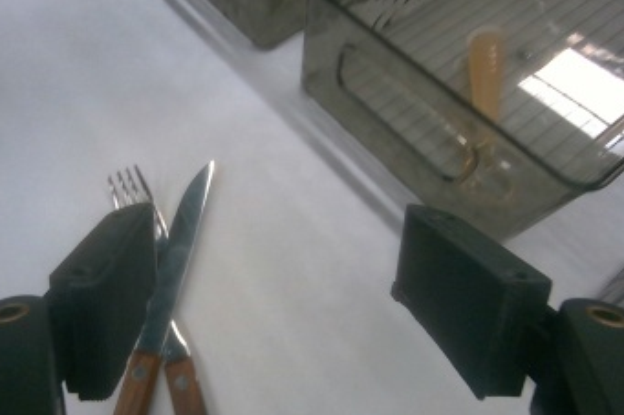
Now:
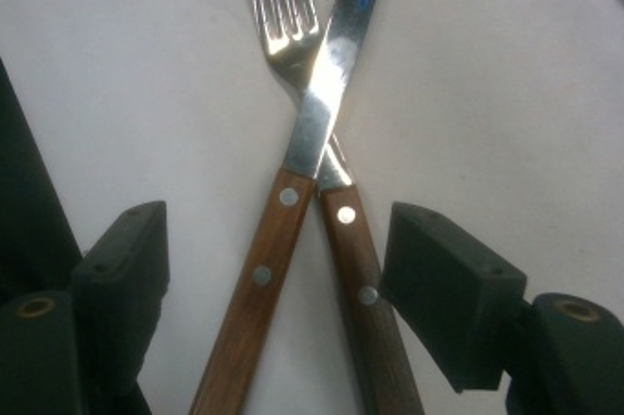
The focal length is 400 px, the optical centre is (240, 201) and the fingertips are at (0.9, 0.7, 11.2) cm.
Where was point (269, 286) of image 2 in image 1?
out of view
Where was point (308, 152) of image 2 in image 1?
[155, 334]
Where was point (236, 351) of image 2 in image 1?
out of view
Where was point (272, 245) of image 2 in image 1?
[126, 413]
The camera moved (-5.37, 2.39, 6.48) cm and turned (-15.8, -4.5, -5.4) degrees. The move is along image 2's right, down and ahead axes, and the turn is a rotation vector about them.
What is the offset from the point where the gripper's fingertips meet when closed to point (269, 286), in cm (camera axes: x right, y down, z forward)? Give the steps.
In image 1: out of view, so can't triangulate
Depth by eye ≈ 13.5 cm
Right of the camera = (x − centre x) × depth / focal length = (269 − 240) × 13.5 / 400 = 1.0 cm
Down from the camera = (y − centre y) × depth / focal length = (286 − 201) × 13.5 / 400 = 2.9 cm
From the fingertips = (right, down, depth) − fingertips = (1.0, 2.9, 13.5) − (0.9, 0.7, 11.2) = (0.1, 2.2, 2.3) cm
Would closing now pinch that exact spot? no
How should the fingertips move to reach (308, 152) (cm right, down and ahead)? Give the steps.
In image 1: (155, 334)
Lens distortion: small
Corrected for the turn = (155, 334) rotated by (15.8, 4.5, 5.4) degrees = (184, 212)
Parallax in x = 184 − 308 = -124 px
Pixels from centre = 184 − 240 = -56 px
Depth = (focal length × move right − pixels from centre × move ahead) / parallax = (400 × (-5.37) − (-56) × 6.48) / (-124) = (-2148 − (-362.88)) / (-124) = -1785.12 / (-124) = 14.4 cm
Right of the camera = (x − centre x) × depth / focal length = (308 − 240) × 14.4 / 400 = 2.4 cm
Down from the camera = (y − centre y) × depth / focal length = (152 − 201) × 14.4 / 400 = -1.8 cm
From the fingertips = (right, down, depth) − fingertips = (2.4, -1.8, 14.4) − (0.9, 0.7, 11.2) = (1.5, -2.5, 3.2) cm
Would closing now pinch that exact spot? no
